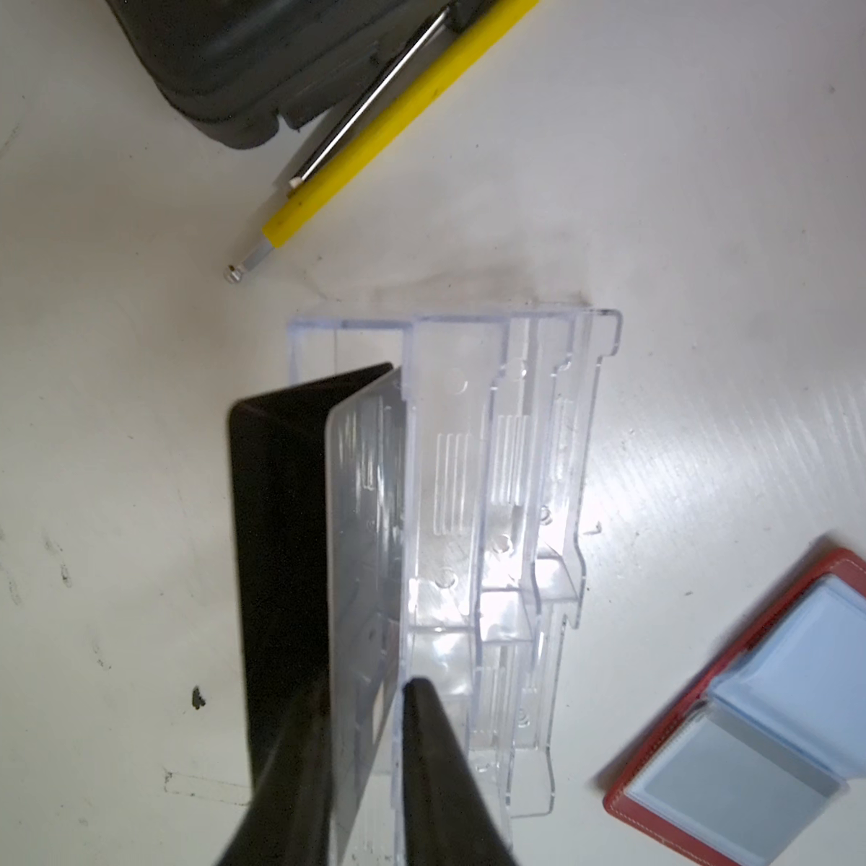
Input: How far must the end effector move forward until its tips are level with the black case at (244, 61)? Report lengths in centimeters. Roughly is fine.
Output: 7cm
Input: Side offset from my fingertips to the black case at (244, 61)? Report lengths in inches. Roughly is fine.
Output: left 1in
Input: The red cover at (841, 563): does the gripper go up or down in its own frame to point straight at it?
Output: down
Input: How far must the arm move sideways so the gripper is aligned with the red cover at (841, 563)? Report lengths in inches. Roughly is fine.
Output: right 8in
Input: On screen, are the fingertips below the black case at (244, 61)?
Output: yes
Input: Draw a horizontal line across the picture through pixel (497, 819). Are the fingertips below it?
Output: no
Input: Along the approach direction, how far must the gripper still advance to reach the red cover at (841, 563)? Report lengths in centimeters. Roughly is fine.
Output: 10cm
